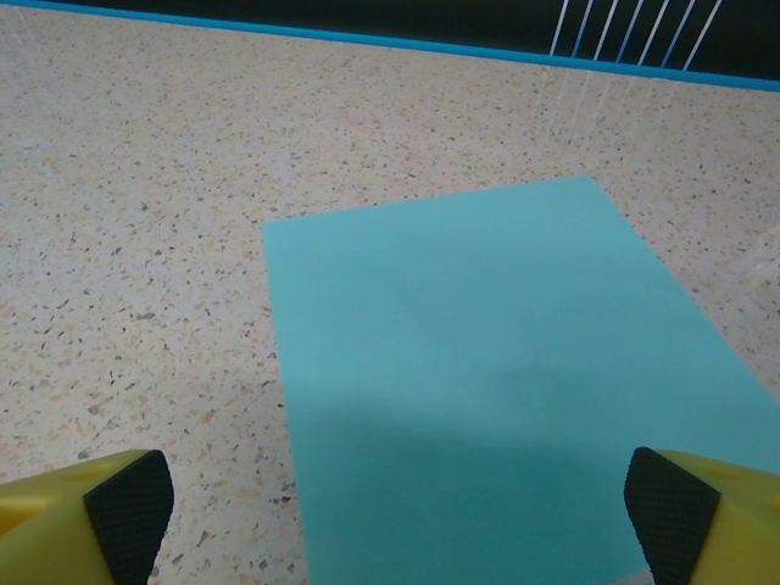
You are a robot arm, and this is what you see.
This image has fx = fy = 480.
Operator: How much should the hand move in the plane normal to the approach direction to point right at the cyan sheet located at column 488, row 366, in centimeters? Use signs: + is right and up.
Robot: [3.8, -4.1]
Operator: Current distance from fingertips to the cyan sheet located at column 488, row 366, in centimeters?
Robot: 11.1
